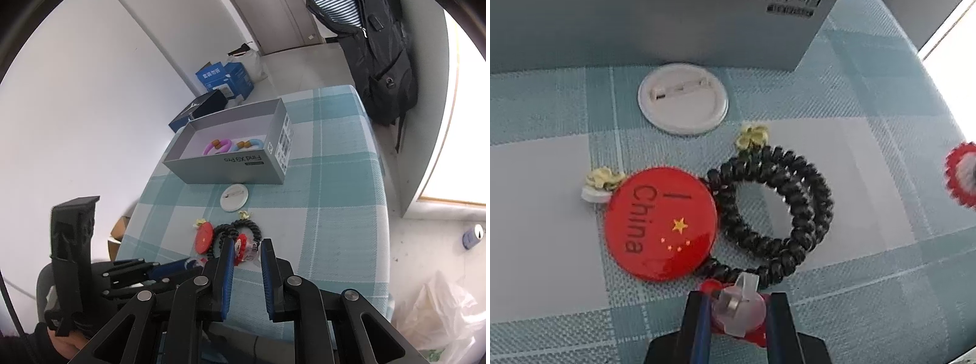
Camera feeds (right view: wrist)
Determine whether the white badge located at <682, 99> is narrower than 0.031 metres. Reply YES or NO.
NO.

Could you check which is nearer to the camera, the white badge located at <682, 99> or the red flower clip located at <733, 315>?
The red flower clip.

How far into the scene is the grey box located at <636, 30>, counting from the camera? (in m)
About 0.154 metres.

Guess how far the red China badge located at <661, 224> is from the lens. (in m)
About 0.136 metres.

